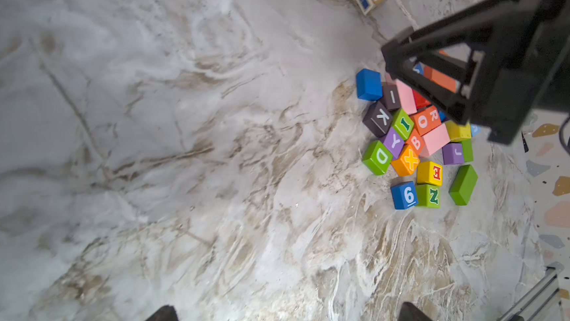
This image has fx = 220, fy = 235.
If you pan a magnifier downward starting at the photo's top edge, which of the orange oblong block seen at (x=404, y=164) or the blue block seen at (x=369, y=78) does it pass over first?
Options: the blue block | the orange oblong block
-> the blue block
Does a rightward nudge carry the orange oblong block seen at (x=404, y=164) toward the centre or away from the centre of the image?
Options: toward the centre | away from the centre
-> away from the centre
If this photo were placed immediately to the right of another photo, would the orange oblong block seen at (x=404, y=164) be closer to the join than to this photo's outer edge?
Options: no | yes
-> no
